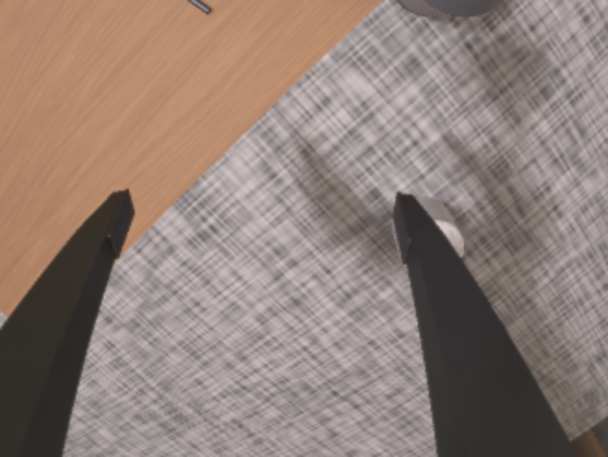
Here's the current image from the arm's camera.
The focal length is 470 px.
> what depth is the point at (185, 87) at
0.281 m
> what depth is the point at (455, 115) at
0.282 m
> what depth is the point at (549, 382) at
0.378 m
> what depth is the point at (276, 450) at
0.421 m
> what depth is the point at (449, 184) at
0.302 m
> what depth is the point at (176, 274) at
0.340 m
